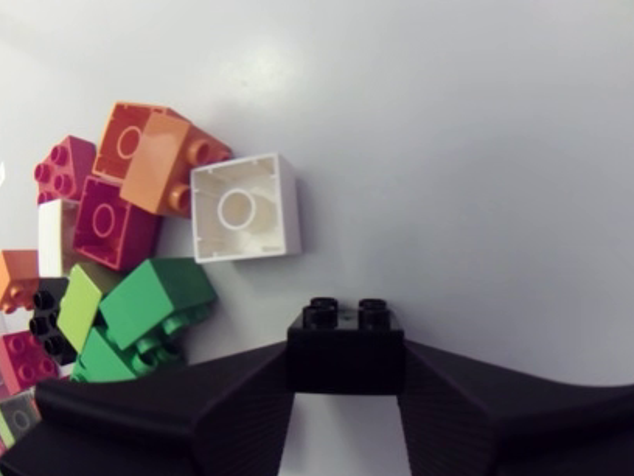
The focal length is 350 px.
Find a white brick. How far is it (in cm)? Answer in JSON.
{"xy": [244, 209], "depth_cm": 10.9}
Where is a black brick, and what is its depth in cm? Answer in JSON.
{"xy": [347, 346], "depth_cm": 9.3}
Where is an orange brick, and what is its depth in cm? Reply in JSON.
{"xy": [157, 148], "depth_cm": 10.0}
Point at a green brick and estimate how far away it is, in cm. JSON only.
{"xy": [157, 304], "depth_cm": 10.0}
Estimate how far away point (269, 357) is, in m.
0.080
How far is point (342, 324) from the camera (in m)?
0.099
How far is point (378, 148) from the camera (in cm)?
12.2
